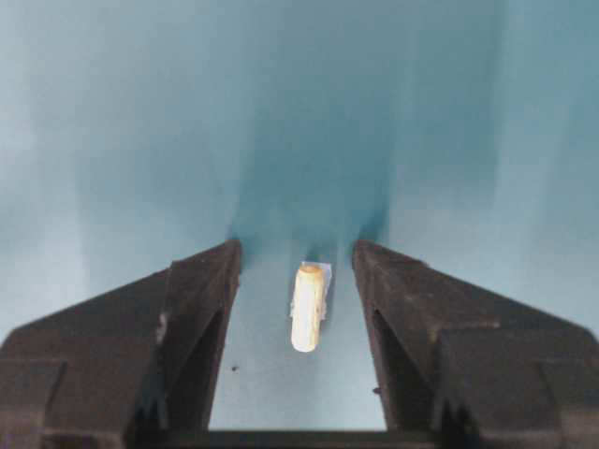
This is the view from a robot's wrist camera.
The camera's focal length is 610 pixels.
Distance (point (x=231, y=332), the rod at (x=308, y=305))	24 mm
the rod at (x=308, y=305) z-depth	151 mm
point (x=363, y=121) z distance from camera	147 mm
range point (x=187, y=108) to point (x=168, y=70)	9 mm
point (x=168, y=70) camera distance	139 mm
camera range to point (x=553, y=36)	145 mm
